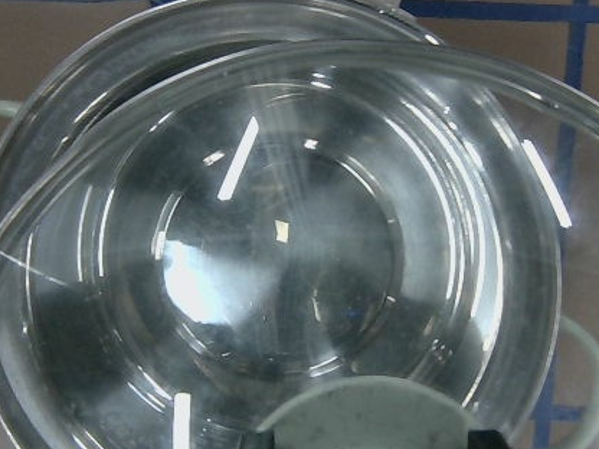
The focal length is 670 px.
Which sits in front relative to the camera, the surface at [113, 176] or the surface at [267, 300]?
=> The surface at [113, 176].
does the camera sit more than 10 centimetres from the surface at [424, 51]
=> Yes.
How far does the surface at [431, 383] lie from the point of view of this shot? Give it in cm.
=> 30.2 centimetres.
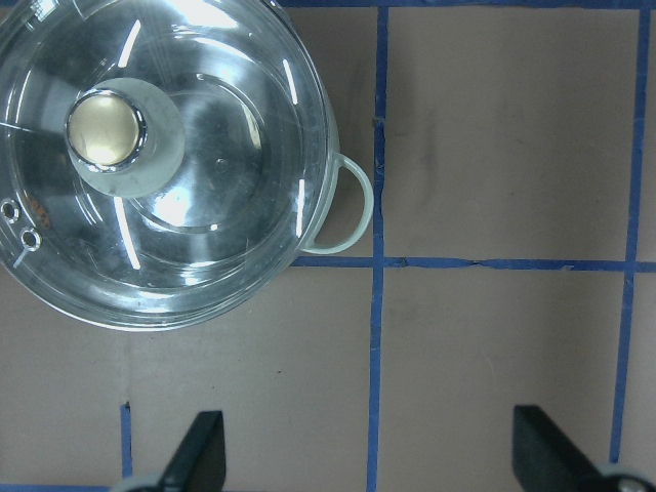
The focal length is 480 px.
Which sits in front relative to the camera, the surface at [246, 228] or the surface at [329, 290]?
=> The surface at [246, 228].
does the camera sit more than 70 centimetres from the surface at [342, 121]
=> No.
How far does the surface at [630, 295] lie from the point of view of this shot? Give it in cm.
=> 45.2 centimetres.
